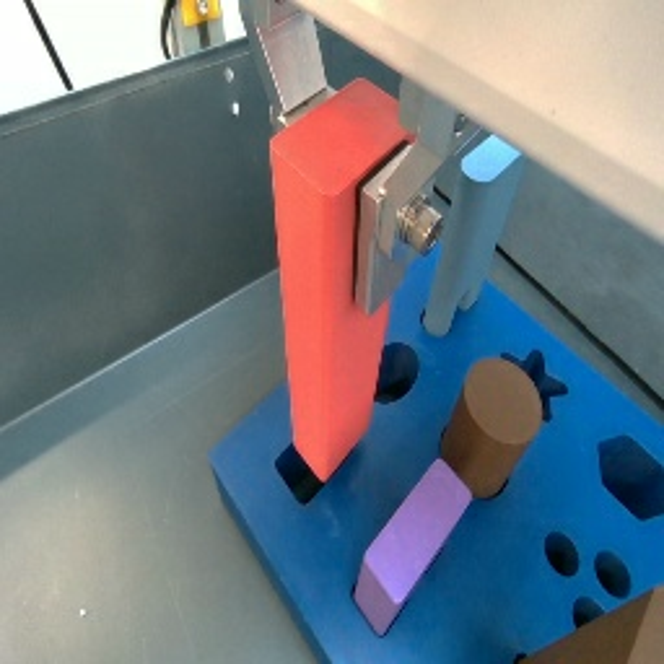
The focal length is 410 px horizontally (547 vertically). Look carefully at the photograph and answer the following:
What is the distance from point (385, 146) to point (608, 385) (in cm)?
24.9

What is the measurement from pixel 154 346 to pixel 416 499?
0.828 ft

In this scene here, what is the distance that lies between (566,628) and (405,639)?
8.3cm

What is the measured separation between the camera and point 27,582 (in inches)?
9.95

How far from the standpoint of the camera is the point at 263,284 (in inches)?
15.15

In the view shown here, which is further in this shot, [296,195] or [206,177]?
[206,177]

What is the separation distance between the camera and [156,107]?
0.286 m

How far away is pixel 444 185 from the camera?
0.453 m

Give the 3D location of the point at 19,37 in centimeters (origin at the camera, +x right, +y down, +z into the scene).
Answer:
(-21.2, -15.3, 27.9)

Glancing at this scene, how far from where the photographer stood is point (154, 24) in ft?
1.087

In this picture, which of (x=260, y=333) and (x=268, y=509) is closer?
(x=268, y=509)

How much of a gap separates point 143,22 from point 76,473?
10.63 inches

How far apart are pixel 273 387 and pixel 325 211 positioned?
0.743ft

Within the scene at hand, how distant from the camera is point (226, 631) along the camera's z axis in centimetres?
24.3

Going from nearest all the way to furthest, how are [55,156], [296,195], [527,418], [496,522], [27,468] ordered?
[296,195] < [527,418] < [496,522] < [55,156] < [27,468]

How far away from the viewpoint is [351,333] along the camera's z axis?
0.161 metres

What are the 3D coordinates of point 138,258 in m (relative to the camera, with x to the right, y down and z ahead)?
(-0.145, -0.043, 0.315)

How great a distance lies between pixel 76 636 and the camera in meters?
0.239

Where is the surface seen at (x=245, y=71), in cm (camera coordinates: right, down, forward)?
(-6.2, -15.2, 31.2)

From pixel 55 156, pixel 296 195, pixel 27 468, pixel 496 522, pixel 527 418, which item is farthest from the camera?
pixel 27 468

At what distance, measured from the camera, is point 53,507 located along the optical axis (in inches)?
10.86

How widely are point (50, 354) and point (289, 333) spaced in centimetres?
23.7

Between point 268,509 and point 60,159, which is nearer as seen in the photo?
point 268,509
